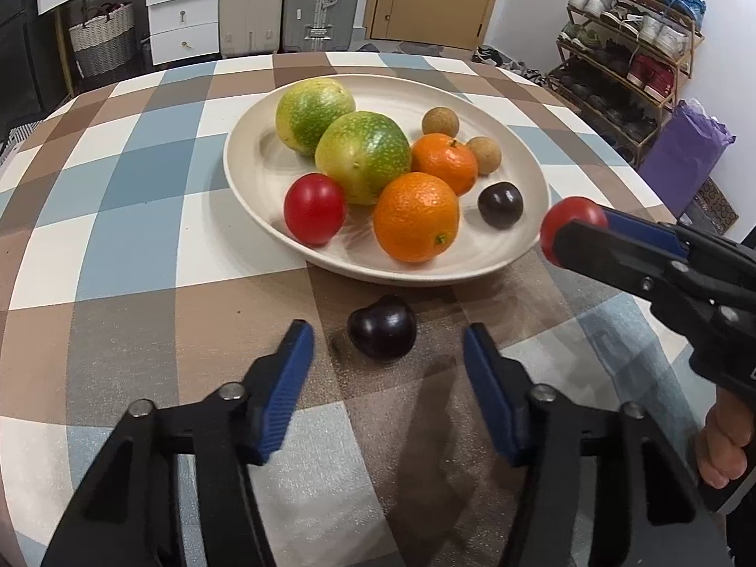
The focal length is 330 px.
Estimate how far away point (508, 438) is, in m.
0.065
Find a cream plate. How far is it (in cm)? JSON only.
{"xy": [262, 168], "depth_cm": 22.0}
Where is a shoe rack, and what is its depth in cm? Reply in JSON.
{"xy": [570, 48], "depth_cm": 152.1}
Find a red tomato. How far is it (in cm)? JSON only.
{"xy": [315, 206], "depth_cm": 16.5}
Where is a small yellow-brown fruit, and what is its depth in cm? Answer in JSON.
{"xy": [483, 149], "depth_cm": 24.5}
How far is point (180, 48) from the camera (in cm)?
131.2
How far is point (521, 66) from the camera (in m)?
2.186
